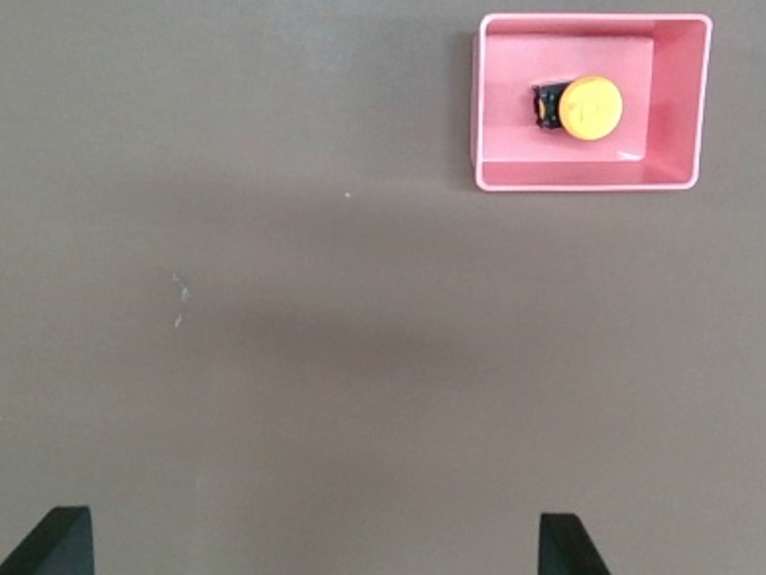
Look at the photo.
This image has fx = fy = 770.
[INFO] offset from gripper axis to the yellow cap at pixel (589,109): Right by 15 cm, then up by 11 cm.
[INFO] forward fingertip travel left to the yellow cap at pixel (589,109): 32 cm.
